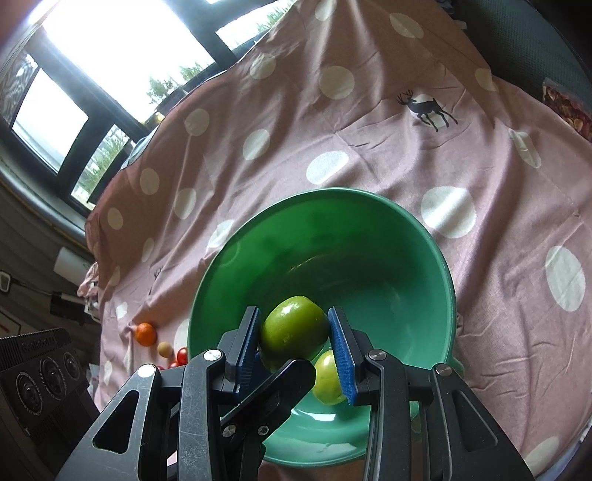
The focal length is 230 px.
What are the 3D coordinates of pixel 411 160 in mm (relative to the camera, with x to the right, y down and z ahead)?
(146, -117, 243)

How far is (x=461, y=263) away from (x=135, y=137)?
134.7 cm

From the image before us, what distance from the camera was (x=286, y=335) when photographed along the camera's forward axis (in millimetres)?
100

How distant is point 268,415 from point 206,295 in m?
0.15

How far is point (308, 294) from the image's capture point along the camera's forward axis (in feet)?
0.75

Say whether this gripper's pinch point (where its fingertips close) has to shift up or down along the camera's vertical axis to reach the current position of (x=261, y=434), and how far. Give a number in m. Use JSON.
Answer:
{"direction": "down", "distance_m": 0.038}

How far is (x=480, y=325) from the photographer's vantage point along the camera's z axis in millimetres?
135

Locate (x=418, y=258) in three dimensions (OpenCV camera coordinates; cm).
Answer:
(8.6, 0.3, 14.4)

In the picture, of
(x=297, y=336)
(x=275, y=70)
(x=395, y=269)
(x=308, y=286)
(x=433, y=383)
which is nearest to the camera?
(x=433, y=383)

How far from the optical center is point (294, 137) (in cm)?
38.3

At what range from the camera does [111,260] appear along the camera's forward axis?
577mm

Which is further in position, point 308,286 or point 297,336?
point 308,286

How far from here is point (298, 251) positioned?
24.2 centimetres

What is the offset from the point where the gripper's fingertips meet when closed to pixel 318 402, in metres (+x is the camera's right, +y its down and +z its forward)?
(0.019, 0.094, 0.040)

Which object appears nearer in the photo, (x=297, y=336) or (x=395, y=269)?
(x=297, y=336)

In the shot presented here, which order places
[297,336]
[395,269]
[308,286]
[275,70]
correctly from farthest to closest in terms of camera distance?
[275,70] → [308,286] → [395,269] → [297,336]

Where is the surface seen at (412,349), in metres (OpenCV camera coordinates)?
(0.091, 0.074, 0.149)

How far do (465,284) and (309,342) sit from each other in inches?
5.80

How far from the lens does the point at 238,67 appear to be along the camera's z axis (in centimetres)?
39.0

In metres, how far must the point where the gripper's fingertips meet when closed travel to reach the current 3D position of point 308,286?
0.10

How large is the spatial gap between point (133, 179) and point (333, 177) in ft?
1.73

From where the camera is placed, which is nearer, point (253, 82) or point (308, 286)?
point (308, 286)

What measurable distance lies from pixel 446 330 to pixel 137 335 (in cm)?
44.0

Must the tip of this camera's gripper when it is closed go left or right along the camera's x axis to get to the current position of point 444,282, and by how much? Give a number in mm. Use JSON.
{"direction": "right", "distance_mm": 79}

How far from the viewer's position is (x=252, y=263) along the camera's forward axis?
0.769ft

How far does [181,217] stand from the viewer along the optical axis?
45.4cm

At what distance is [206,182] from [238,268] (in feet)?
0.97
